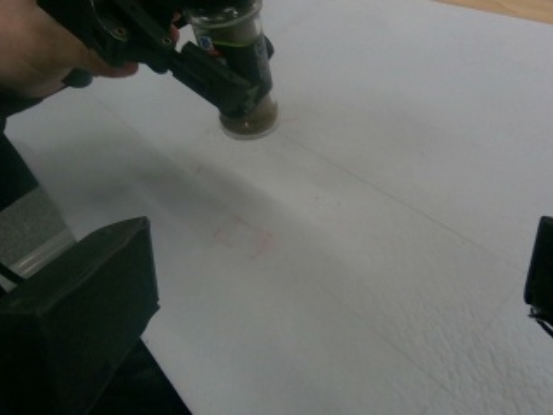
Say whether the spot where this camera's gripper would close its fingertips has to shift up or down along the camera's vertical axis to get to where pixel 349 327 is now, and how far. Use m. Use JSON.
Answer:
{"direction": "down", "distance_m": 0.069}

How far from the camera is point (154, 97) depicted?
45.7cm

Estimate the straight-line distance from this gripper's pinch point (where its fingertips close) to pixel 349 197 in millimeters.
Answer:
192

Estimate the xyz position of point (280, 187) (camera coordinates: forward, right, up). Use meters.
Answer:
(0.322, 0.004, 0.017)

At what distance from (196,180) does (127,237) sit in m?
0.277

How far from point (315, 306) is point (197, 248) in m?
0.108

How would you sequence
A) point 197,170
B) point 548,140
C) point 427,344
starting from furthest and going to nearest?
point 197,170 → point 548,140 → point 427,344

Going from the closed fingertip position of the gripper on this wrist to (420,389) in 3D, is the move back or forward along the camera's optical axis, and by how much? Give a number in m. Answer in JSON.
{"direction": "forward", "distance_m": 0.091}

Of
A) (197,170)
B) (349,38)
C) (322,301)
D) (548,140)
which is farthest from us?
(349,38)

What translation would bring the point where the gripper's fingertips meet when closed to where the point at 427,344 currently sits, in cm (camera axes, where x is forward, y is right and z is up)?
(10.4, 7.2, -7.5)

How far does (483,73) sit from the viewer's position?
0.359 meters

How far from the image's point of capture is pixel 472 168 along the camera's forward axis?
288 mm

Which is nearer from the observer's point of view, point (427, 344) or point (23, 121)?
point (427, 344)

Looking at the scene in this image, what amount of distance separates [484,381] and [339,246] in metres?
0.122

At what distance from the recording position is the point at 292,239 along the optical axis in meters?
0.286

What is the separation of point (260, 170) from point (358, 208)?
0.327ft

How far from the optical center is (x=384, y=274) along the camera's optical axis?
0.823 feet

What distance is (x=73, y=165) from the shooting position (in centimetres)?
40.6

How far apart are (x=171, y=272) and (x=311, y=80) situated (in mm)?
254

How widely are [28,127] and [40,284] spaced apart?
49.4 cm

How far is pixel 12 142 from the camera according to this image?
1.497 feet

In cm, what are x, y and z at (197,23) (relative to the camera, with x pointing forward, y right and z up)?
(19.4, -4.0, 9.4)

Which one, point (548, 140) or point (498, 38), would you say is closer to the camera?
point (548, 140)

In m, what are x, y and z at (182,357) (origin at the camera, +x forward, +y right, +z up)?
(0.249, -0.061, -0.097)

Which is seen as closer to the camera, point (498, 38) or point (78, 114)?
point (498, 38)

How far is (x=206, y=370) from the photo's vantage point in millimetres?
239

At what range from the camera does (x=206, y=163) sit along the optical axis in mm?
364
